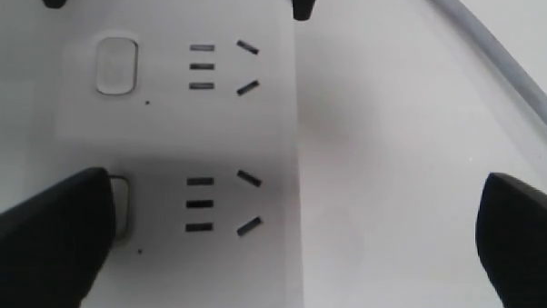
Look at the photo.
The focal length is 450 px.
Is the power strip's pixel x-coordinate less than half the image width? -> yes
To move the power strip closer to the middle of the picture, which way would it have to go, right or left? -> right
